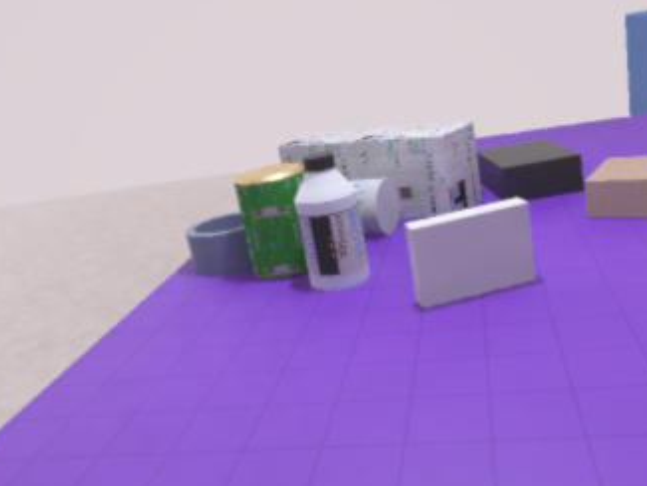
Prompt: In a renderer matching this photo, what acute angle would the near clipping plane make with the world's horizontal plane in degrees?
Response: 73

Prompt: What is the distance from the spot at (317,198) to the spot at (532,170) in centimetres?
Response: 31.7

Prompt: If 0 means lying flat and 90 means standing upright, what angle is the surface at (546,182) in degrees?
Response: 90

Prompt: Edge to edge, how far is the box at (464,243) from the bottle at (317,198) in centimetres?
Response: 8.1

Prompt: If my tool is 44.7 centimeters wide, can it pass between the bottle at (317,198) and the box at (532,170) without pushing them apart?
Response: No.

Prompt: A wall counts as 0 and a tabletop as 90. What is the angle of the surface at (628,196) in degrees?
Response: 0

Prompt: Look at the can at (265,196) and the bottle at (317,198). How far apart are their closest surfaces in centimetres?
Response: 1.5

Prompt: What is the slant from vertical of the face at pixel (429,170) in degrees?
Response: 0

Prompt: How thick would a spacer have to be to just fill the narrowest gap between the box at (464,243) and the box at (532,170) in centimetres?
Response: 23.3

